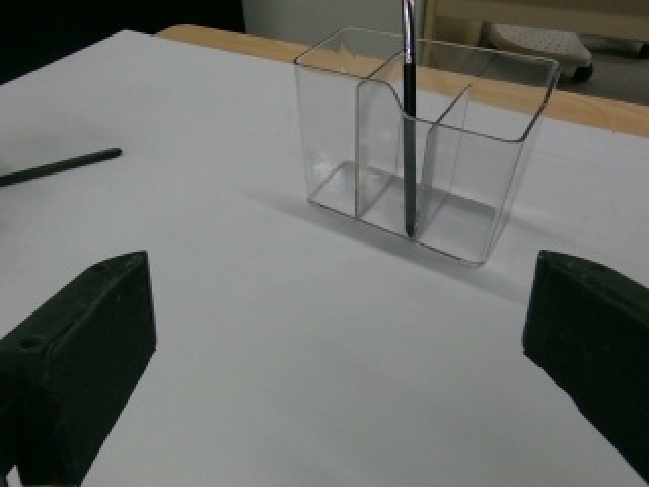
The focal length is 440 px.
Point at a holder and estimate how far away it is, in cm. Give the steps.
Pixel: (483, 88)
Opposite edges: (371, 223), (435, 41)
Size in the image = sqrt((435 - 371)^2 + (223 - 41)^2) = 193 px
Physical size: about 11.2 cm
Distance from the camera = focal length * physical size / size in the image = 440 * 11.2 / 193 = 25.5 cm
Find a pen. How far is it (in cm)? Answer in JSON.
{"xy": [108, 155], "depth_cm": 37.5}
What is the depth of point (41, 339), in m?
0.062
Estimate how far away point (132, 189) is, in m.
0.343
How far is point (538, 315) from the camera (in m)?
0.095
